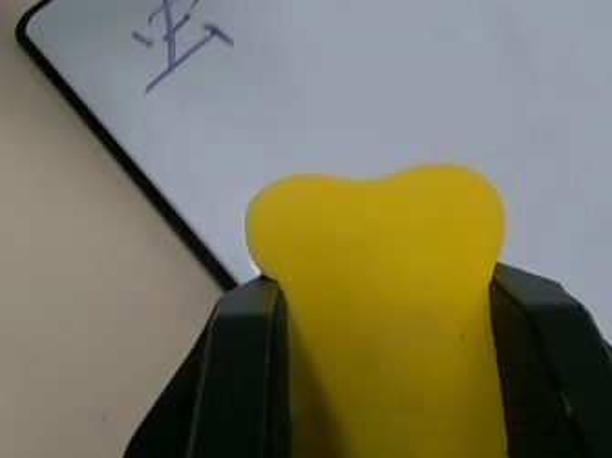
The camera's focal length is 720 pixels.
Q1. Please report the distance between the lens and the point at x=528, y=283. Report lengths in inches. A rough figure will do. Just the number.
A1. 4

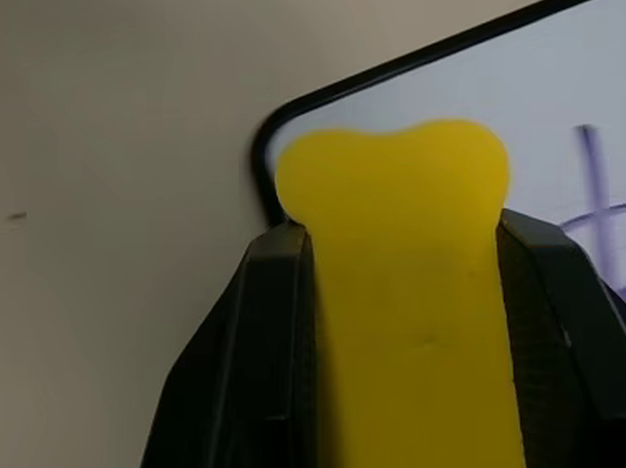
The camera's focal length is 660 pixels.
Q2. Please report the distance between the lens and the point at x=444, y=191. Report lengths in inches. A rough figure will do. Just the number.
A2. 4

